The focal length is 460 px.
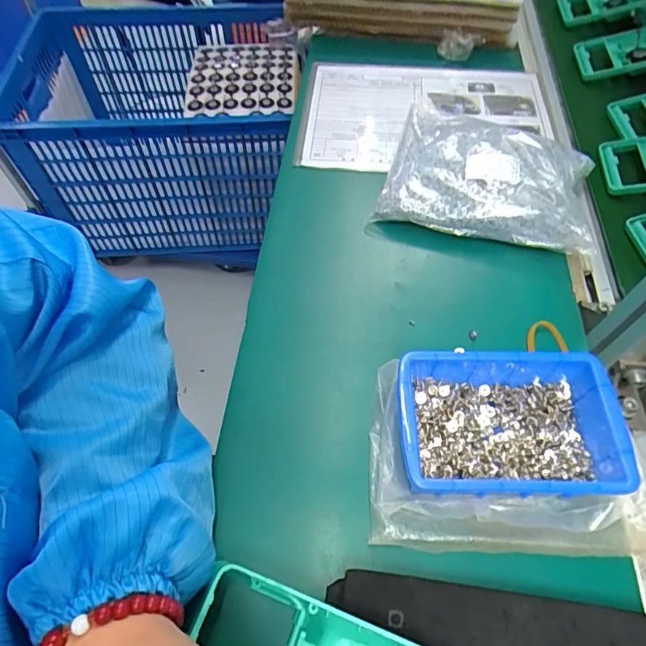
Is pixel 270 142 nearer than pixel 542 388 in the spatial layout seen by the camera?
No

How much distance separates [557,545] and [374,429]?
0.143 m

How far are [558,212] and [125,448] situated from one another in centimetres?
41.7

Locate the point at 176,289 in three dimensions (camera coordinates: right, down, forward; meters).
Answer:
(-0.449, -0.101, 1.396)

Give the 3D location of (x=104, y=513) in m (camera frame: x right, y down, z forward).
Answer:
(-0.102, 0.089, 0.213)

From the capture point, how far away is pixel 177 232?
3.737 feet

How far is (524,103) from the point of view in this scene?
57.8cm

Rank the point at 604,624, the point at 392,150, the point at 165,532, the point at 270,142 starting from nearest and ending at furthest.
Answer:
the point at 165,532
the point at 604,624
the point at 392,150
the point at 270,142

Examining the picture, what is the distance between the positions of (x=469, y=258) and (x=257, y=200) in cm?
72.5

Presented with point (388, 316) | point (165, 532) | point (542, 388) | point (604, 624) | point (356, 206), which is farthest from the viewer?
point (356, 206)

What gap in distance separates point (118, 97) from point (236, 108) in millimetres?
320

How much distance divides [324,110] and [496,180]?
25.5cm

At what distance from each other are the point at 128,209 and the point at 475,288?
2.927ft

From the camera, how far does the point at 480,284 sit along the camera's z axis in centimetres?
42.7

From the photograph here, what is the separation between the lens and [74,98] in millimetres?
1168

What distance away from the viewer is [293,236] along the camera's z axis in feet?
1.488

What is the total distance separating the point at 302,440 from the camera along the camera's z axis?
0.370 m

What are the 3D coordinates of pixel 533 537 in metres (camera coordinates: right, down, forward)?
(0.141, 0.144, 0.306)

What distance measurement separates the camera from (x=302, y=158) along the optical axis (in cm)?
52.4

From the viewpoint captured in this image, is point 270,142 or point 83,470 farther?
point 270,142

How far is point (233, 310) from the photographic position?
1.418m

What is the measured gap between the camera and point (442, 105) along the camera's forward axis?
57.8 cm

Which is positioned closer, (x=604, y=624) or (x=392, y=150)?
(x=604, y=624)
